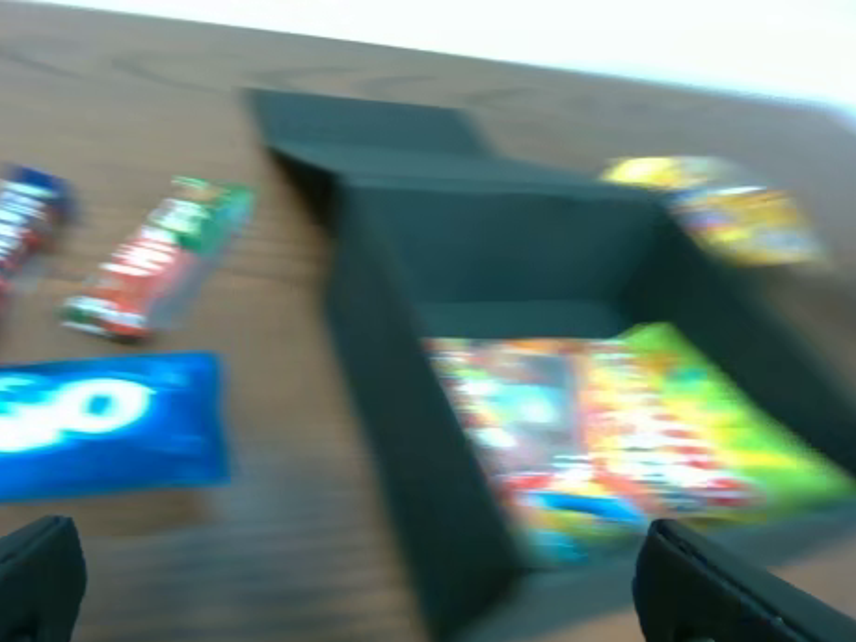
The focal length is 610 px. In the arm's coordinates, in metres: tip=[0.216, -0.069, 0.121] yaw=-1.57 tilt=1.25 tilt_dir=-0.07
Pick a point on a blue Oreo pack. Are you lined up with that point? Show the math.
Blue Oreo pack: at (62, 428)
Where the gripper would land, going straight down: below the image
Error right in the image ≈ -0.079 m
Error up in the image ≈ 0.078 m
Image right, in the arm's axes = (cos(yaw), sin(yaw)) = (cos(-1.57), sin(-1.57)) = (0.001, -1.000)
Image up, in the arm's axes = (-sin(yaw), cos(yaw)) = (1.000, 0.001)
Move = error right × image right + error up × image up = -0.079 × (0.001, -1.000) + 0.078 × (1.000, 0.001) = (0.078, 0.079) m
Target = tip + move = (0.216, -0.069) + (0.078, 0.079) = (0.294, 0.010) m
Distance to move = √(0.078² + 0.079²) = 0.111 m
Lined up (within 0.02 m)? 0.111 ≥ 0.02, so no
